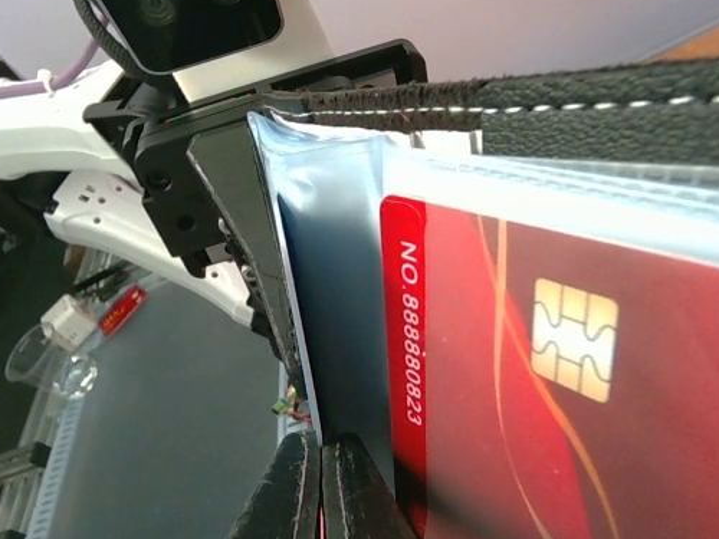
**Question:** Depth reading at the surface at (302, 13)? A rough figure will do. Don't use digits.
**Answer:** Seventeen centimetres.

**Question:** Depth reading at the surface at (65, 141)? A rough figure will do. Don't use digits.
**Answer:** Thirty-three centimetres.

**Question:** Depth reading at the surface at (236, 337)? A rough figure will do. Don't use digits.
**Answer:** Sixty-nine centimetres.

**Question:** Depth reading at the surface at (499, 495)? A rough figure will do. Don't use digits.
**Answer:** Eight centimetres.

**Question:** Depth reading at the surface at (120, 16)? A rough figure will do. Don't use digits.
**Answer:** Fourteen centimetres.

**Question:** Depth reading at the surface at (675, 355)? A rough figure will do. Don't use digits.
**Answer:** Six centimetres.

